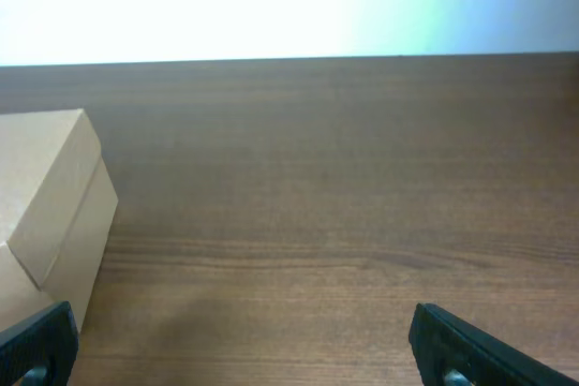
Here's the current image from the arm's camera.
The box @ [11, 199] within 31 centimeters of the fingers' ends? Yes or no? yes
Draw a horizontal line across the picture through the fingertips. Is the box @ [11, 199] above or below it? above
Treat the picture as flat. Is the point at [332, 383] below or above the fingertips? below
